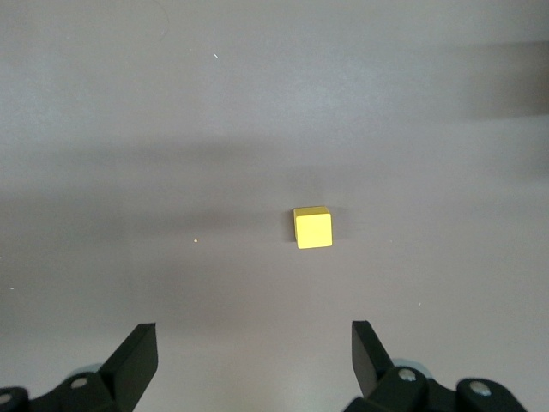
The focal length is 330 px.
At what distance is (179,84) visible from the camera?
46.5 centimetres

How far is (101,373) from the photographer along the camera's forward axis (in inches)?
4.52

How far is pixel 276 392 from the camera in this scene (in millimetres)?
603

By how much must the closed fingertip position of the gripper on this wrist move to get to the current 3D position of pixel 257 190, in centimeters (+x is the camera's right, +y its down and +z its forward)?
(-1.8, -8.6, 34.3)

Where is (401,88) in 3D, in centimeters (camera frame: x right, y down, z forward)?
(17.8, -17.0, 47.3)

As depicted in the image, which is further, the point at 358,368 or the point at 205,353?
the point at 205,353

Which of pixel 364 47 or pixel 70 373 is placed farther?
pixel 70 373

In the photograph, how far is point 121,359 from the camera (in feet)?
0.388

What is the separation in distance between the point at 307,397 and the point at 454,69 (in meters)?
0.598

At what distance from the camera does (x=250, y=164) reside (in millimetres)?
496

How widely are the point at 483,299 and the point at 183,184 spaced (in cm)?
53.5

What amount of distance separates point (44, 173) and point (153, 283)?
0.766 feet

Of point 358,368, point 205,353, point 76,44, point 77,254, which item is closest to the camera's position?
point 358,368

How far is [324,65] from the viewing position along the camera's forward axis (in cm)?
46.3

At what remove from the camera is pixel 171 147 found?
487 mm

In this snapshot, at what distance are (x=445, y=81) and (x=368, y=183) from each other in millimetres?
179

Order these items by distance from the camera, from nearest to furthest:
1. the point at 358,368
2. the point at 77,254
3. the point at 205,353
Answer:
the point at 358,368 → the point at 77,254 → the point at 205,353

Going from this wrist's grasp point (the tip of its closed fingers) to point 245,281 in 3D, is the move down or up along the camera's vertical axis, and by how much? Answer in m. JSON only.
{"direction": "down", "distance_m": 0.063}

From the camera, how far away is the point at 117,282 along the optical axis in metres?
0.541

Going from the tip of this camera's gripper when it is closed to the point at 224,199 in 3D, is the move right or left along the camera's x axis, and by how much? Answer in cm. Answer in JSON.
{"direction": "left", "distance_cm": 6.9}

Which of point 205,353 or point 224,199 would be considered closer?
point 224,199

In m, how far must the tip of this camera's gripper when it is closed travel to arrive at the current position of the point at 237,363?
0.478

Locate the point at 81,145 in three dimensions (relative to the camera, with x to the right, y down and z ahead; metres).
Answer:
(-0.286, -0.091, 0.484)

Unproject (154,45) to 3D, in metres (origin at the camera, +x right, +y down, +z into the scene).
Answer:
(-0.167, -0.221, 0.452)

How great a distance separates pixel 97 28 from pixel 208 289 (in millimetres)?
412

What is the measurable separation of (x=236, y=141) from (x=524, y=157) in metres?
0.438

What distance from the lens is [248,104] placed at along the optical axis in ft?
1.556
